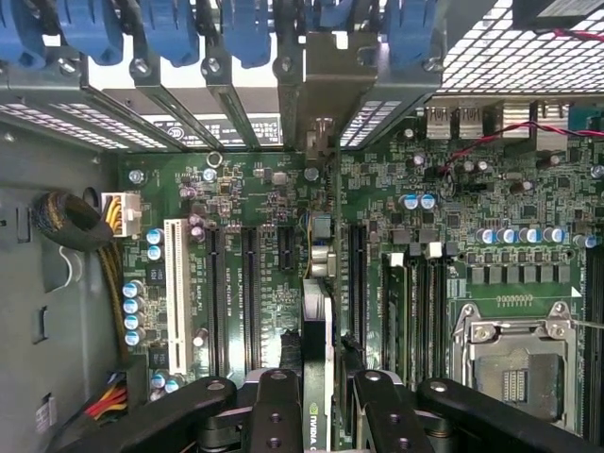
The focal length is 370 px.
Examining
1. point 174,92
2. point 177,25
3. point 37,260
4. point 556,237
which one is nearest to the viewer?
point 177,25

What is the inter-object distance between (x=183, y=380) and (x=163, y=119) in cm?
15.0

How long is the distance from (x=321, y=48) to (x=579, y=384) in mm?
249

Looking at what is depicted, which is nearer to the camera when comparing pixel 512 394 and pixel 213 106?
pixel 213 106

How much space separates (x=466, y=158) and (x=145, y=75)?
7.02 inches

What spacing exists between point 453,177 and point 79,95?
0.186m

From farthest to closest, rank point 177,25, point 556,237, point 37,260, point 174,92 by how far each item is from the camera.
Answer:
point 556,237, point 37,260, point 174,92, point 177,25

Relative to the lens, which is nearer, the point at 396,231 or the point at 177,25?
the point at 177,25

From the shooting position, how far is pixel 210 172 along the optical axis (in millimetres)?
213

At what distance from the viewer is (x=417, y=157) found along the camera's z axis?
8.04 inches

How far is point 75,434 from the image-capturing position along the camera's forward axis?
16.1 centimetres

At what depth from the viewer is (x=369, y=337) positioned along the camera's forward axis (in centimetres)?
21.9

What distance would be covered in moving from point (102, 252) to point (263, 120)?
117mm

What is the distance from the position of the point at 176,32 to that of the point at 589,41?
0.133 m

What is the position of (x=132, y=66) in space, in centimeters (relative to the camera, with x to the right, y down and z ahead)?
(-4.7, -4.6, 10.3)

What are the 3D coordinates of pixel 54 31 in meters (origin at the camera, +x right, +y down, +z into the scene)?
(-0.067, -0.054, 0.100)

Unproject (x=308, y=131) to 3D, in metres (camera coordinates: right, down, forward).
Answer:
(0.003, -0.045, 0.167)

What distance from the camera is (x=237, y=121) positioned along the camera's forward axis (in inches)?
5.98

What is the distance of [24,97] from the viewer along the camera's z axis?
0.110 metres

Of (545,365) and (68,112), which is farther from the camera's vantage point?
(545,365)

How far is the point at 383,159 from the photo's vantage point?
0.707 feet

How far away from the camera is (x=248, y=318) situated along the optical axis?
0.217 meters

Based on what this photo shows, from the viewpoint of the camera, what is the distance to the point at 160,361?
0.697 ft
